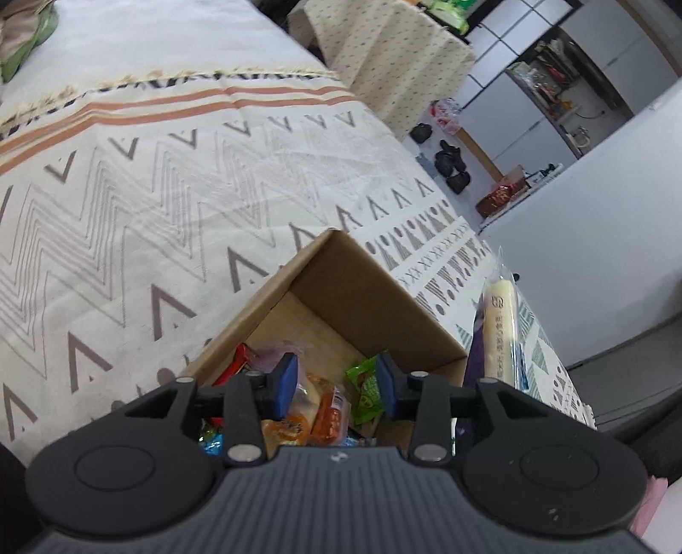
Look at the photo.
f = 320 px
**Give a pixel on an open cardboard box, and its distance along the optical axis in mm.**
(x=362, y=281), 235 mm

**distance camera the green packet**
249 mm.

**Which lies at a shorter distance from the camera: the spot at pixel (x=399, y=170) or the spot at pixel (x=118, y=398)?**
The spot at pixel (x=118, y=398).

